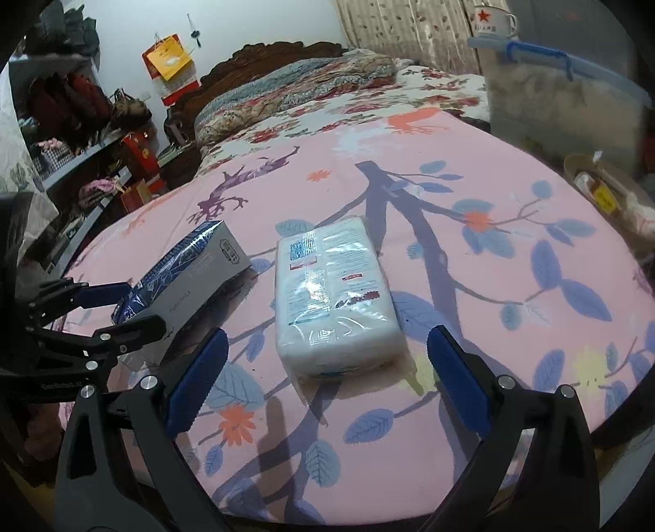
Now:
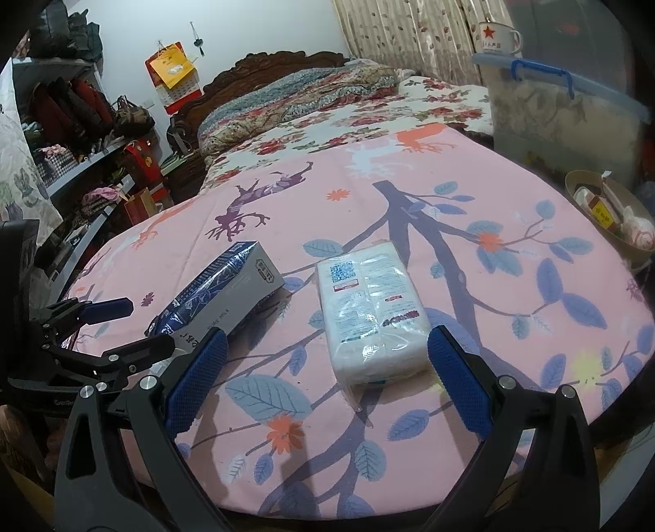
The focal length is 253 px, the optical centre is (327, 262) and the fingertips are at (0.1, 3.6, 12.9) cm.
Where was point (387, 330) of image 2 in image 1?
[341, 313]
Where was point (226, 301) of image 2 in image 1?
[188, 283]
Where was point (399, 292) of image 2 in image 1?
[360, 270]
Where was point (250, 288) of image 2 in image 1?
[214, 269]
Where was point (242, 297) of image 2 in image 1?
[205, 278]
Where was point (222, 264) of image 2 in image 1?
[186, 244]
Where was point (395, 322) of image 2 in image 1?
[351, 304]
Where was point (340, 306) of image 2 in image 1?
[294, 286]
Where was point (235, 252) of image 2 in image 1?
[199, 231]
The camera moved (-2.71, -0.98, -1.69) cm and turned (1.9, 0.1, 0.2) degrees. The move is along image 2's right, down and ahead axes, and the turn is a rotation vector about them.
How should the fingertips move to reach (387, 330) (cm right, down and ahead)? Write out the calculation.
In image 1: (341, 313)
Lens distortion: small
Without the rotation = (341, 313) rotated by (-1.9, -0.1, -0.2) degrees = (341, 322)
Parallax in x = 341 − 387 = -46 px
Pixels from centre = 341 − 327 = 14 px
Depth = (focal length × move right − pixels from centre × move ahead) / parallax = (253 × (-2.71) − 14 × (-1.69)) / (-46) = (-685.63 − (-23.66)) / (-46) = -661.97 / (-46) = 14.4 cm
Right of the camera ≈ 3.6 cm
Down from the camera ≈ 4.0 cm
Offset = (right, down, depth) − fingertips = (3.6, 4.0, 14.4) − (0.1, 3.6, 12.9) = (3.5, 0.4, 1.5) cm
Between the fingers? maybe
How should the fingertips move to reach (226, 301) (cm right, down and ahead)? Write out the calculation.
In image 1: (188, 283)
Lens distortion: too large to triangulate
Estimated depth ≈ 17.6 cm
Right of the camera ≈ -7.5 cm
Down from the camera ≈ 2.9 cm
Offset = (right, down, depth) − fingertips = (-7.5, 2.9, 17.6) − (0.1, 3.6, 12.9) = (-7.6, -0.7, 4.7) cm
Between the fingers? no
